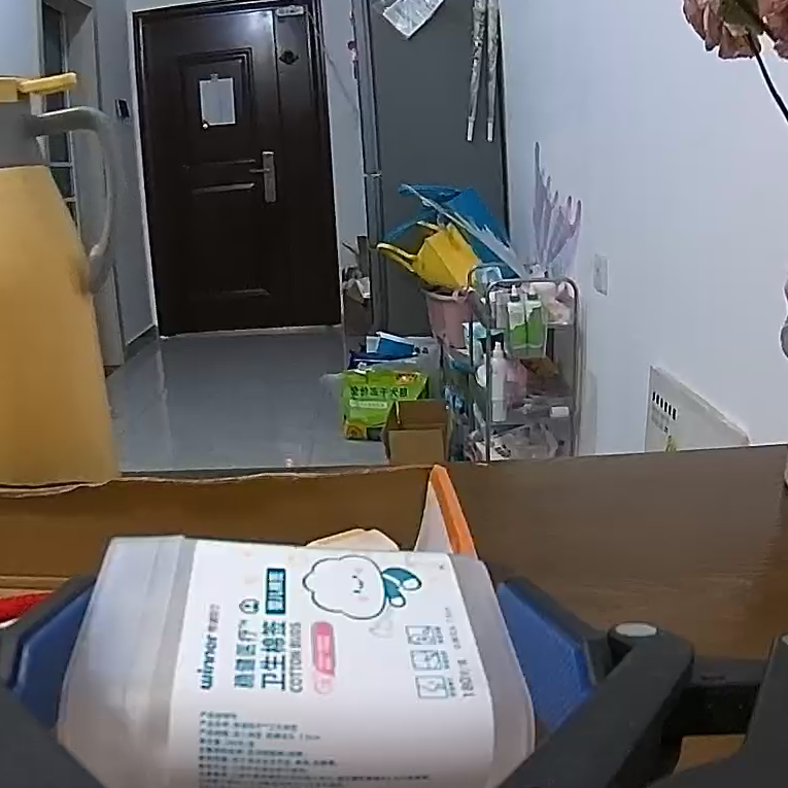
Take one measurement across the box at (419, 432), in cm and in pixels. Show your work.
Real size: about 18.0 cm
Edge pixels: (383, 432), (447, 432)
Size in the image = 447 - 383 = 64 px
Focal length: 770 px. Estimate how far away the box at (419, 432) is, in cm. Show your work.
Distance from the camera = focal length * real size / size in the image = 770 * 18.0 / 64 = 216.6 cm
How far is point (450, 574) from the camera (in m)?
0.13
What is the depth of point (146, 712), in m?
0.10
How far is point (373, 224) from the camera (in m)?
2.98
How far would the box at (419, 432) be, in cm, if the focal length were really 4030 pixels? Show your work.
Distance from the camera = focal length * real size / size in the image = 4030 * 18.0 / 64 = 1133.4 cm
